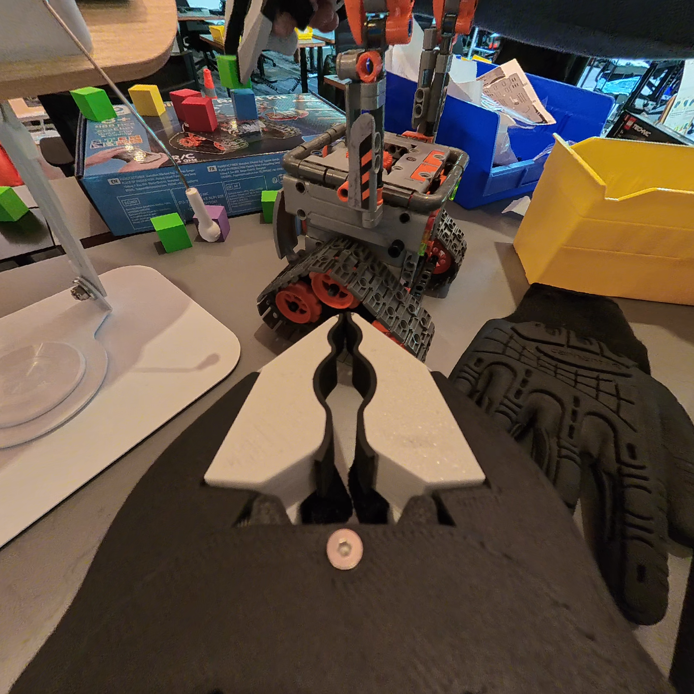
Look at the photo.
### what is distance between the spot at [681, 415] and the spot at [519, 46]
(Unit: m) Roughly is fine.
1.52 metres or so.

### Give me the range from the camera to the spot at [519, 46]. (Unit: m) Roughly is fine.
1.07 metres or so.

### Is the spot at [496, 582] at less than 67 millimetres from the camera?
Yes

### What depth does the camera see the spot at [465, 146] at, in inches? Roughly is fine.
It's 13 inches away.

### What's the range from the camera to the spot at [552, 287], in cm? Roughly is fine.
About 25 centimetres.

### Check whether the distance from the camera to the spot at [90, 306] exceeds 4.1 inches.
Yes

